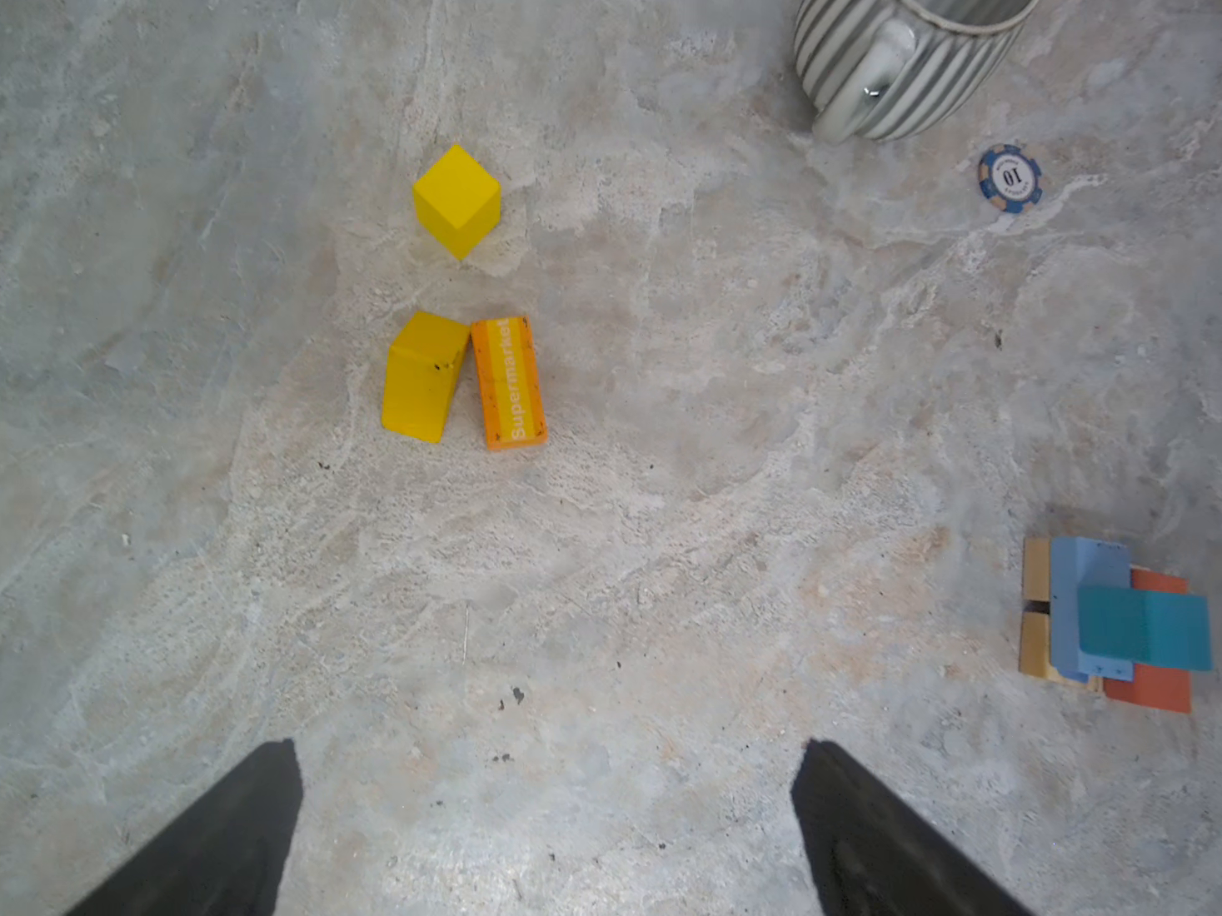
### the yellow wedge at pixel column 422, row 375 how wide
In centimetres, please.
3.2 cm

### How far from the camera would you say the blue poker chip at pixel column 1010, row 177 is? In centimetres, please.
33.2 cm

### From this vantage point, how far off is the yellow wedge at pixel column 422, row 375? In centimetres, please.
25.2 cm

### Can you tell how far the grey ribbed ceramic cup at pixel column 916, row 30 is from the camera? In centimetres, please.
25.2 cm

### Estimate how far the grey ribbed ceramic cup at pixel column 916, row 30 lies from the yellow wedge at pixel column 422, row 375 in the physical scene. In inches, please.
10.5 in

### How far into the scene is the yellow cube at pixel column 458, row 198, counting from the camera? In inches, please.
10.3 in

